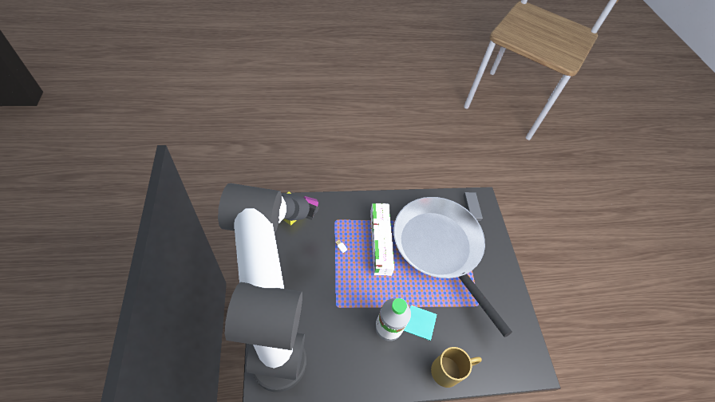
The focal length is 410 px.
> distance from camera to the pan near (444, 245) in inches? No need to be exact.
44 in or so.
> How far does the camera sit from the surface at (628, 166) in inches? No need to be exact.
Its depth is about 87 in.
> Which is at less depth: the bottle near (393, 319) or the box near (381, 240)?
That's the bottle.
> Out of the mug near (452, 366) and the surface at (353, 224), which is closer in?
The mug near (452, 366), by the look of it.
